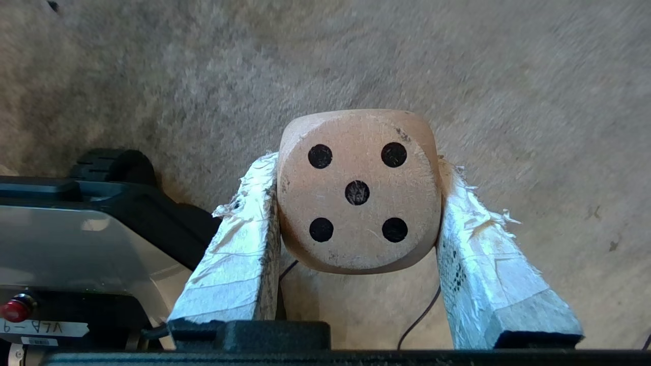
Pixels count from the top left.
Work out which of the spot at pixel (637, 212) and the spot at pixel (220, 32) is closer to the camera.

Should be the spot at pixel (220, 32).

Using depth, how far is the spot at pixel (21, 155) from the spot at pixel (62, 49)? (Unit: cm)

Just about 20.5 cm.

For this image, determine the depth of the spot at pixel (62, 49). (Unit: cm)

Looks like 50.0 cm.

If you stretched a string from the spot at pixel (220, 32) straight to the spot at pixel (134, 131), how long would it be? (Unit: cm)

I get 21.8 cm.

